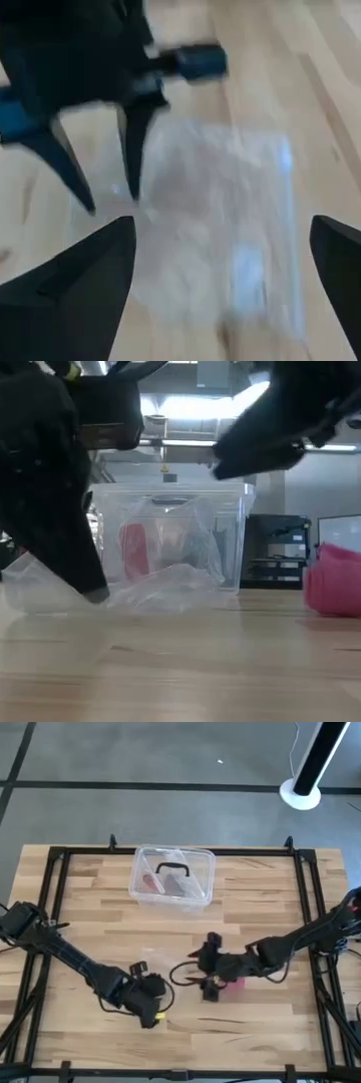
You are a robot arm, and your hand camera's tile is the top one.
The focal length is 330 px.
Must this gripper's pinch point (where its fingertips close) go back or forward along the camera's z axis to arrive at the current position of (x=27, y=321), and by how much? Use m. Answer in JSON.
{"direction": "back", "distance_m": 0.059}

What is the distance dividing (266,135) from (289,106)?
0.159ft

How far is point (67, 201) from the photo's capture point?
25.5cm

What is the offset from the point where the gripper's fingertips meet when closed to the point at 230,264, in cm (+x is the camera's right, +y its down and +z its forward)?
(1.9, 3.9, 11.5)

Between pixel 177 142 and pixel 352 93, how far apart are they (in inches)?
7.60

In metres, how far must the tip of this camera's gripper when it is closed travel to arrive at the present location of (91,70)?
0.094

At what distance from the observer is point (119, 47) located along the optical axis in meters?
0.140

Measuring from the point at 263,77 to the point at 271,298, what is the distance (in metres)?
0.230

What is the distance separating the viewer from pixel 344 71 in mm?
347

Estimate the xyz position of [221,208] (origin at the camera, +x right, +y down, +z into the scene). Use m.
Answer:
(0.031, 0.022, 0.249)

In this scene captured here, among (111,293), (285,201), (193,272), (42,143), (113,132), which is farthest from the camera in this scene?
(113,132)

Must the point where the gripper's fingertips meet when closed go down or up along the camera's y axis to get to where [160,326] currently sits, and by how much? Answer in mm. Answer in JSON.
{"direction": "down", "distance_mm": 71}

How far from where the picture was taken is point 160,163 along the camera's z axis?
27.5 centimetres

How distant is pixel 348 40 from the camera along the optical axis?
38.1 centimetres

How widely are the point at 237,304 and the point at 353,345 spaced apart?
0.429 ft

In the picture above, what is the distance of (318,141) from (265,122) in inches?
2.01

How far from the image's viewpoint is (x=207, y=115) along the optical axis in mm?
308

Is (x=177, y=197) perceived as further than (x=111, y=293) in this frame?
Yes

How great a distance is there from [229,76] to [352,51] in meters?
0.158

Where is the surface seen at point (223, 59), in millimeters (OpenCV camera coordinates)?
(26, -73, 196)

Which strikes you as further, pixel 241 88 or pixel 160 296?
pixel 241 88

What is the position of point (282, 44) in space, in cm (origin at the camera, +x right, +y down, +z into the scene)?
(12.0, -16.0, 37.6)

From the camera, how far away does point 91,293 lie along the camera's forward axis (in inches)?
2.81

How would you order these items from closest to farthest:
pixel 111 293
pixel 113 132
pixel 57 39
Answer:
1. pixel 111 293
2. pixel 57 39
3. pixel 113 132

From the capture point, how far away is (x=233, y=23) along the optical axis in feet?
1.324

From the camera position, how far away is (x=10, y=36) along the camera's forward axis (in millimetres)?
137

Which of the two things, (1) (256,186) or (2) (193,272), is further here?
(1) (256,186)
